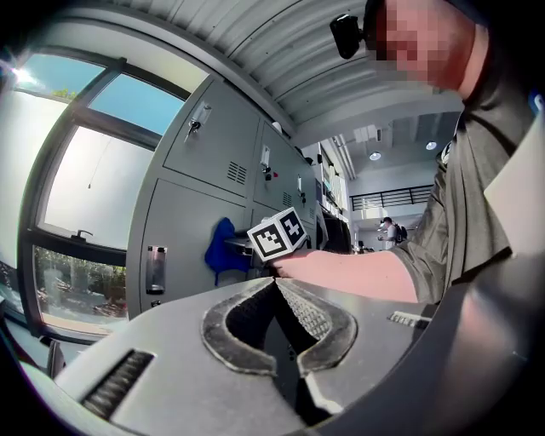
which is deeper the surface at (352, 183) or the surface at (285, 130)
The surface at (352, 183).
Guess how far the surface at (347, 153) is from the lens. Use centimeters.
~408.3 centimeters.
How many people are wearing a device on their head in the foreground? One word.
One
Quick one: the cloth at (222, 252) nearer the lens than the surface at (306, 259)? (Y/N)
N.
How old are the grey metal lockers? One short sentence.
I can't tell their age from the photo.
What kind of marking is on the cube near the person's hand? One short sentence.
It has black and white square marker patterns on its faces.
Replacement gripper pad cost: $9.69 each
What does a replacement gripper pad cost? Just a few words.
$9.69 each
